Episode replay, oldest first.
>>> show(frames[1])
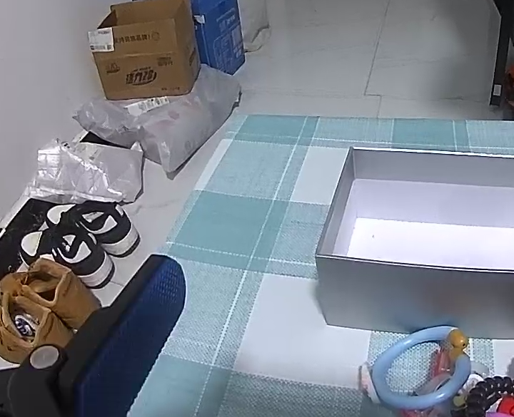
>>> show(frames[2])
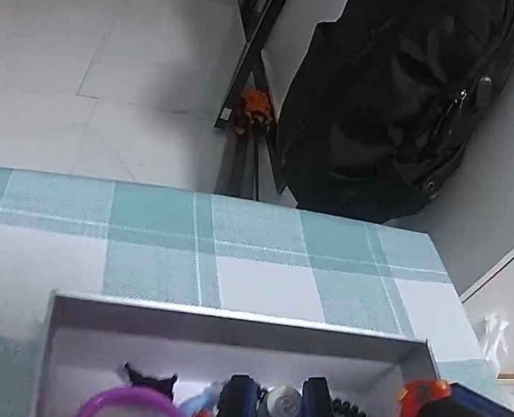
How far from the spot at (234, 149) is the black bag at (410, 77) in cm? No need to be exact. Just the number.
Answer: 70
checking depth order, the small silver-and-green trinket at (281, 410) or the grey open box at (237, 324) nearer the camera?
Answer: small silver-and-green trinket
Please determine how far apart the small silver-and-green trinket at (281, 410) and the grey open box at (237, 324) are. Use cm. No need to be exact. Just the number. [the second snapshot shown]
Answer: 7
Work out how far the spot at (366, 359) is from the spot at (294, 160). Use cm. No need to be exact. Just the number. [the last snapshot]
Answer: 40
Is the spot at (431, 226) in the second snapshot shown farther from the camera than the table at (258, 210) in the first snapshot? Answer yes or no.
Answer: Yes
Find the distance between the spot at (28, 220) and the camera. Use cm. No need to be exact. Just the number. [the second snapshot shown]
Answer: 24
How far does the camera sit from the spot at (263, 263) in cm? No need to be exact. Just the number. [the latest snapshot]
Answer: 29
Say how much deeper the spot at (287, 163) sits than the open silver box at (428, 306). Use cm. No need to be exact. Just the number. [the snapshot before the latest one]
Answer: 16
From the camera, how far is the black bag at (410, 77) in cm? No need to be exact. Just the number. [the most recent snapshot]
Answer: 42
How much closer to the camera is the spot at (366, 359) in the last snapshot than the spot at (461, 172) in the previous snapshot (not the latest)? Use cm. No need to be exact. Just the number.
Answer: 5
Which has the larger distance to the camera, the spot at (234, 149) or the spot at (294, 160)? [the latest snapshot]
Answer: spot at (234, 149)
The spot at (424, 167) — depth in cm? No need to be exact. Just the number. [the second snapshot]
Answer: 47
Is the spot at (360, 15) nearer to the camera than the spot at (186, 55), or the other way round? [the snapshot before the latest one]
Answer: spot at (186, 55)
